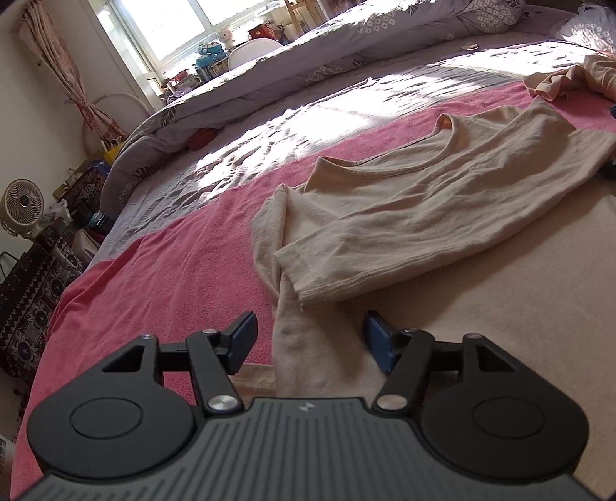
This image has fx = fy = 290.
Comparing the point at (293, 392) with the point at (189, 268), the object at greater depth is the point at (189, 268).
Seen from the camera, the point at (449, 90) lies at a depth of 0.425 meters.
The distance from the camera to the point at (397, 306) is 0.161 meters.
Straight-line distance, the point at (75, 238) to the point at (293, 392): 1.790 meters.
